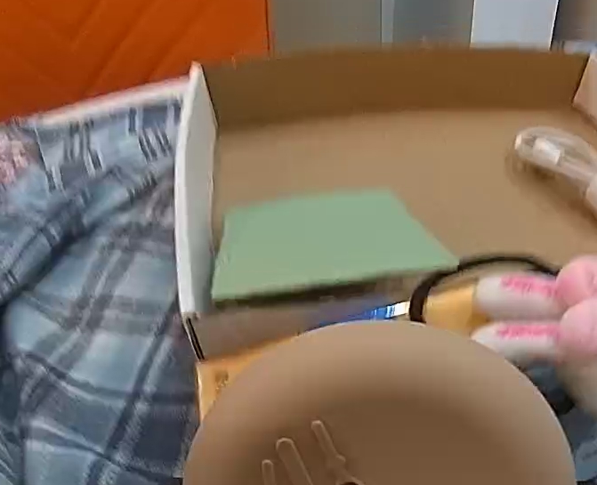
Find the depth of the point at (512, 408). (in cm) Reply in plain English.
=> The distance from the camera to the point at (512, 408) is 8.8 cm.
Find the depth of the point at (336, 270). (in cm) Reply in plain English.
=> The distance from the camera to the point at (336, 270) is 15.3 cm.
Find the depth of the point at (359, 261). (in cm) Reply in plain English.
=> The distance from the camera to the point at (359, 261) is 15.8 cm.
